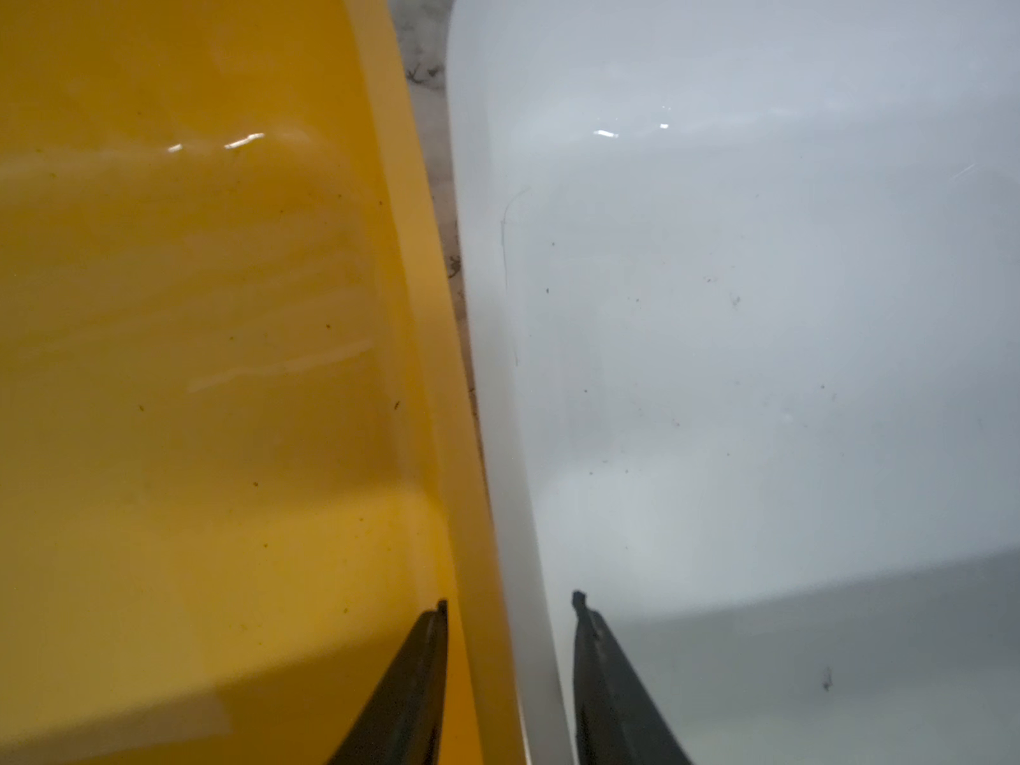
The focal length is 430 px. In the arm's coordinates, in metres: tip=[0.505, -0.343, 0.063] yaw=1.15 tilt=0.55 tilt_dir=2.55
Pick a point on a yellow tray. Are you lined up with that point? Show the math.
Yellow tray: at (183, 508)
Where the gripper would land: (501, 631)
Offset right in the picture ~ -0.095 m
Offset up in the picture ~ 0.019 m
Picture right, in the arm's axes = (cos(yaw), sin(yaw)) = (cos(1.15), sin(1.15)) = (0.408, 0.913)
Picture up, in the arm's axes = (-sin(yaw), cos(yaw)) = (-0.913, 0.408)
Move = offset right * picture right + offset up * picture up = -0.095 * (0.408, 0.913) + 0.019 * (-0.913, 0.408) = (-0.056, -0.079) m
New position = tip + move = (0.505, -0.343) + (-0.056, -0.079) = (0.449, -0.422) m
Distance to move = sqrt((-0.056)**2 + (-0.079)**2) = 0.097 m
Lined up (within 0.02 m)? 0.097 >= 0.02, so no
